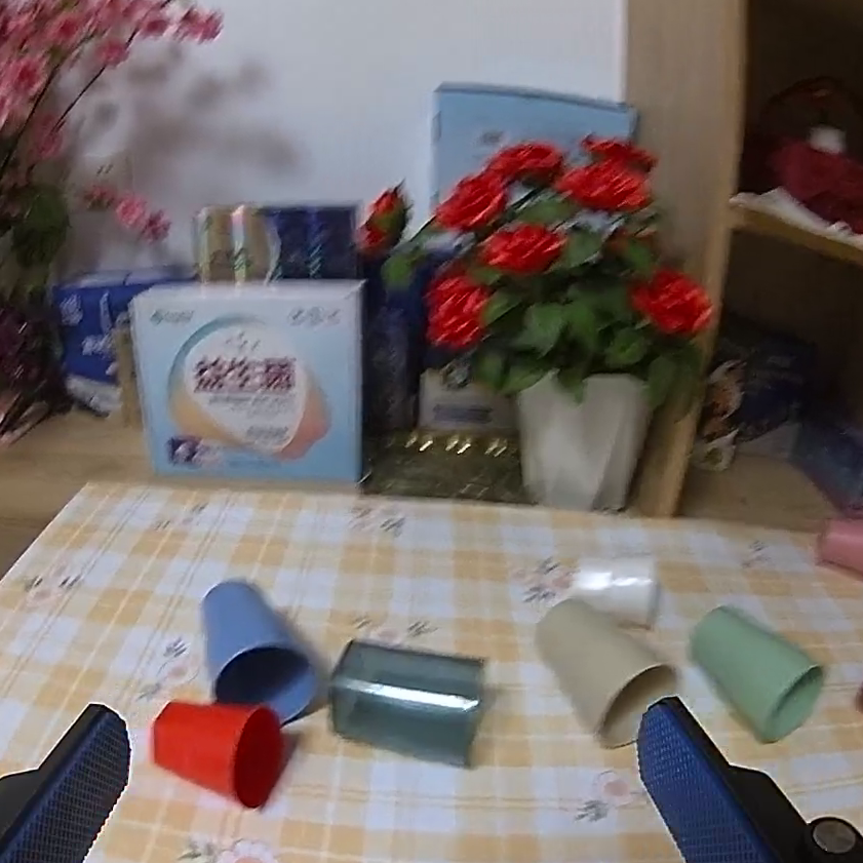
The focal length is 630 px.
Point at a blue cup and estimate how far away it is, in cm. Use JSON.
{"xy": [243, 631], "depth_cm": 40.6}
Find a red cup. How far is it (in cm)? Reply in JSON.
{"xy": [221, 747], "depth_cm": 33.2}
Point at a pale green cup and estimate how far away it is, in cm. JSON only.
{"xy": [769, 677], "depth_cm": 37.8}
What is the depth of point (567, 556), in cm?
60.7
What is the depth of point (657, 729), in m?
0.107
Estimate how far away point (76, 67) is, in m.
0.747
